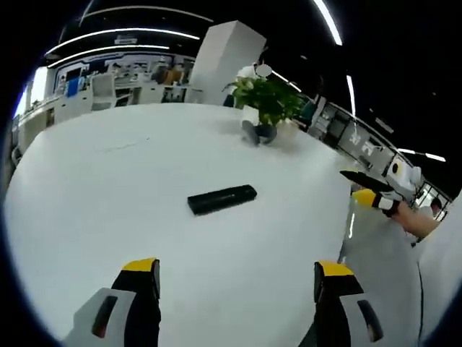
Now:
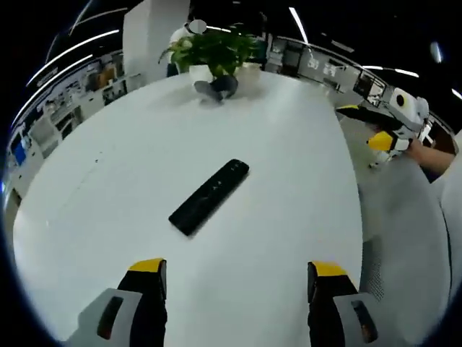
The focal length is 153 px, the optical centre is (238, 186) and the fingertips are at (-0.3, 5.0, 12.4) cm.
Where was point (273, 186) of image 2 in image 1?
[270, 214]
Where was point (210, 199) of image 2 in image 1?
[222, 200]
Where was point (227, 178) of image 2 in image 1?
[239, 194]
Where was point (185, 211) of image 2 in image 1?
[201, 199]
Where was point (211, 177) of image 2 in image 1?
[229, 188]
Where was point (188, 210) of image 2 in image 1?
[203, 199]
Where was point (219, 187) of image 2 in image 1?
[231, 197]
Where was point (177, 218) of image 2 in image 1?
[194, 200]
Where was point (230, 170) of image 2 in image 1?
[244, 191]
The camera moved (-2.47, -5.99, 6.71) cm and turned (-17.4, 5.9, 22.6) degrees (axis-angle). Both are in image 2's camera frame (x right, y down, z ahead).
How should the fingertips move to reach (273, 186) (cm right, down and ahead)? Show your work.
In image 1: (270, 214)
Lens distortion: small
Without the rotation = (270, 214) rotated by (17.4, -5.9, -22.6) degrees = (253, 157)
Shift in y = 157 - 186 = -29 px
Pixels from centre = 157 - 186 = -29 px
Depth = (focal length * move down - pixels from centre * move ahead) / shift = (153 * (-5.99) - (-29) * 6.71) / (-29) = (-916.47 - (-194.59)) / (-29) = -721.88 / (-29) = 24.9 cm
Right of the camera = (x - centre x) * depth / focal length = (273 - 238) * 24.9 / 153 = 5.7 cm
Down from the camera = (y - centre y) * depth / focal length = (186 - 186) * 24.9 / 153 = 0.0 cm
Offset = (right, down, depth) - fingertips = (5.7, 0.0, 24.9) - (-0.3, 5.0, 12.4) = (6.0, -5.0, 12.5) cm
Would closing now pinch that exact spot? no
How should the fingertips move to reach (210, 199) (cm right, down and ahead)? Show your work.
In image 1: (222, 200)
Lens distortion: small
Without the rotation = (222, 200) rotated by (17.4, -5.9, -22.6) degrees = (203, 163)
Shift in y = 163 - 199 = -36 px
Pixels from centre = 163 - 186 = -23 px
Depth = (focal length * move down - pixels from centre * move ahead) / shift = (153 * (-5.99) - (-23) * 6.71) / (-36) = (-916.47 - (-154.33)) / (-36) = -762.14 / (-36) = 21.2 cm
Right of the camera = (x - centre x) * depth / focal length = (210 - 238) * 21.2 / 153 = -3.9 cm
Down from the camera = (y - centre y) * depth / focal length = (199 - 186) * 21.2 / 153 = 1.8 cm
Offset = (right, down, depth) - fingertips = (-3.9, 1.8, 21.2) - (-0.3, 5.0, 12.4) = (-3.6, -3.2, 8.8) cm
Would closing now pinch that exact spot? no
